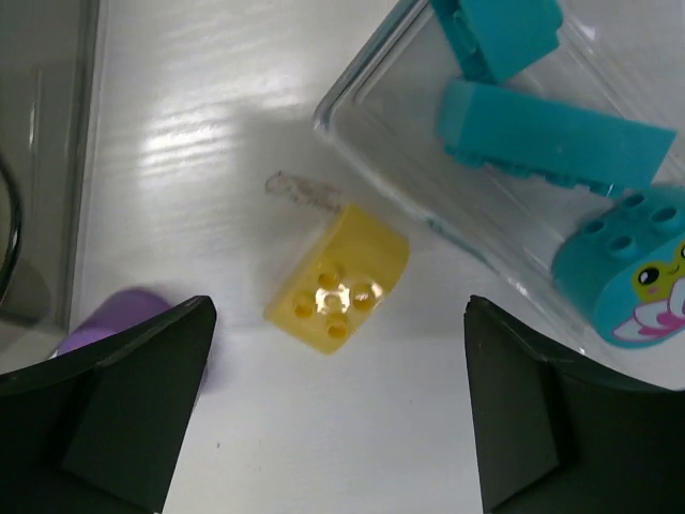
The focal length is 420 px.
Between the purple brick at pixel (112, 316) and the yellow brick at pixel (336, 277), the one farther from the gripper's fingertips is the purple brick.
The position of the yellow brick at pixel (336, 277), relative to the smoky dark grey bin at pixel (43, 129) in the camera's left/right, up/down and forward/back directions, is 11 cm to the right, 6 cm down and 0 cm forward.
